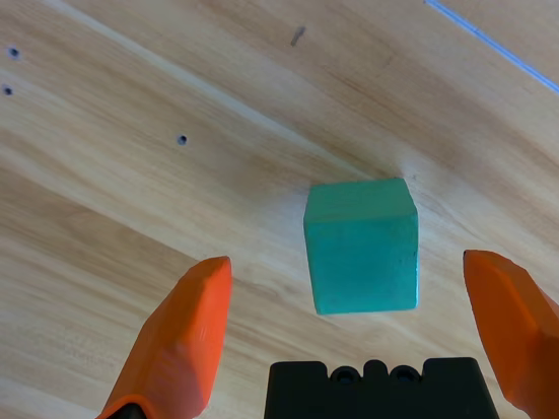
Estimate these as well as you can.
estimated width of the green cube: 4.0 centimeters
